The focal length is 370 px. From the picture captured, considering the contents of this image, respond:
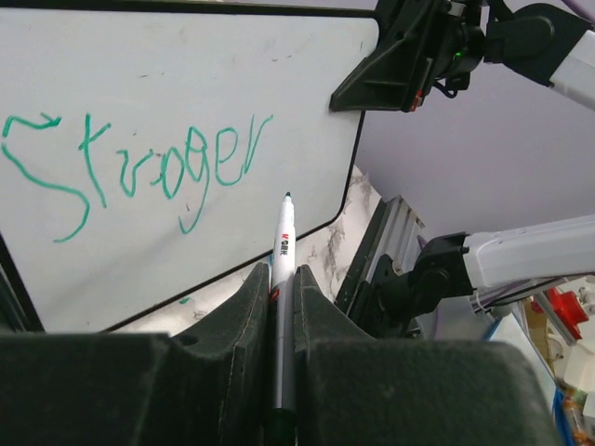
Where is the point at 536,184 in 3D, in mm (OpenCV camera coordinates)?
(437, -79, 664)

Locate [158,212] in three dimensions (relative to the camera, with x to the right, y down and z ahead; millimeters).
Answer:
(-95, -10, 243)

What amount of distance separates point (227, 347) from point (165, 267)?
0.22 metres

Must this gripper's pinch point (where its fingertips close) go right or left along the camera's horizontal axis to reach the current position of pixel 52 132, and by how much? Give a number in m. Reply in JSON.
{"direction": "left", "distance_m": 0.116}

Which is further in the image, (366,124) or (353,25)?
(366,124)

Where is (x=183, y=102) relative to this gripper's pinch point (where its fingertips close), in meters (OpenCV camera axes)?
(-0.064, -0.094, 0.070)

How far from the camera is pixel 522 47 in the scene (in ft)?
1.09

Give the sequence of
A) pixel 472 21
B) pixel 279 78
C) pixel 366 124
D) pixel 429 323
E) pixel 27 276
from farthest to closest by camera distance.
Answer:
pixel 366 124 > pixel 429 323 > pixel 472 21 > pixel 279 78 > pixel 27 276

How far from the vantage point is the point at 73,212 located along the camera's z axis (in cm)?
20.4

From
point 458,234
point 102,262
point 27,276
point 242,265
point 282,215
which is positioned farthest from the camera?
point 458,234

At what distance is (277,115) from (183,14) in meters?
0.10

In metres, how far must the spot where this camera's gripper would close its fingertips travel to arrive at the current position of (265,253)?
0.20

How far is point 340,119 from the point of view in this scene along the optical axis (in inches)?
13.01

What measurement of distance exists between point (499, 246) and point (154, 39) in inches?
15.99

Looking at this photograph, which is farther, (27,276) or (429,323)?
(429,323)

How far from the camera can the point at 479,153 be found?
26.61 inches

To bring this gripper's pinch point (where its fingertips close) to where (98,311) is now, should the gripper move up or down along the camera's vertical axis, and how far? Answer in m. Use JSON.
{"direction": "down", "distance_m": 0.039}

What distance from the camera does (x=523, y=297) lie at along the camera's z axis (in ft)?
2.44

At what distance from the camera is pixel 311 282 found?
0.12m

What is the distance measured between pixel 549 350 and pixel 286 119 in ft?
8.92

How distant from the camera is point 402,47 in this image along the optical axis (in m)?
0.31

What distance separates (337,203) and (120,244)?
22.9 centimetres

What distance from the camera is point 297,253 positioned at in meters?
0.47

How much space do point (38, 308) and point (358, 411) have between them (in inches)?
9.73

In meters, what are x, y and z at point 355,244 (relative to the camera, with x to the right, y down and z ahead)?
(0.089, 0.028, 0.581)

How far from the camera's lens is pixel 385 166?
2.493 feet

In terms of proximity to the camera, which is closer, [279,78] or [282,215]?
[282,215]
